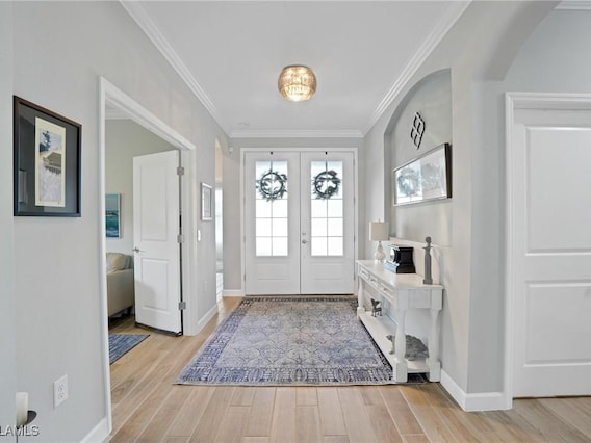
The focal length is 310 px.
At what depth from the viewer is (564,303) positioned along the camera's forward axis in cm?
213

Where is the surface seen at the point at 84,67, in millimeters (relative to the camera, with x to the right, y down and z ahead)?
(-1105, -812, 1648)

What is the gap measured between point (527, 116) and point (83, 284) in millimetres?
2935

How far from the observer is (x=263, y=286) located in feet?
16.7

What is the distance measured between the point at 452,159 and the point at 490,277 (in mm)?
861

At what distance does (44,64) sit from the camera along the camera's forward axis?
139cm

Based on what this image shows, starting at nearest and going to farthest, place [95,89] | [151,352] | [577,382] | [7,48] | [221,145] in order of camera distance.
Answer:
[7,48], [95,89], [577,382], [151,352], [221,145]

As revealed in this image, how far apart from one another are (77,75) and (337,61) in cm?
204

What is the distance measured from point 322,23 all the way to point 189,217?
223cm

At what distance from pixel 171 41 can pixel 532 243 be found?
3077 mm

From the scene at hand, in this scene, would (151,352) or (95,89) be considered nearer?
(95,89)

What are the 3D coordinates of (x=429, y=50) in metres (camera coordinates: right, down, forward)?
(1.09, -1.39, 2.51)

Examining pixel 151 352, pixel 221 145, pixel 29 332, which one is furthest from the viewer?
pixel 221 145

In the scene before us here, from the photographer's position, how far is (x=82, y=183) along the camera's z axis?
1641 mm

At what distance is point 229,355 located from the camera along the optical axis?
2.88 metres

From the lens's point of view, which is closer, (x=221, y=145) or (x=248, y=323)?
(x=248, y=323)

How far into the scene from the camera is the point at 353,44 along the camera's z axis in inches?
98.8

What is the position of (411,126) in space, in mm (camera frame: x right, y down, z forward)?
(1180, -968, 3142)

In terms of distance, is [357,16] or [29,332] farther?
[357,16]

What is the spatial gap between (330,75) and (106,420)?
10.6ft

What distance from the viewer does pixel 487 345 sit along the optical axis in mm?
2022

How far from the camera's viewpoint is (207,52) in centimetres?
264

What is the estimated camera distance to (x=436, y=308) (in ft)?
7.68
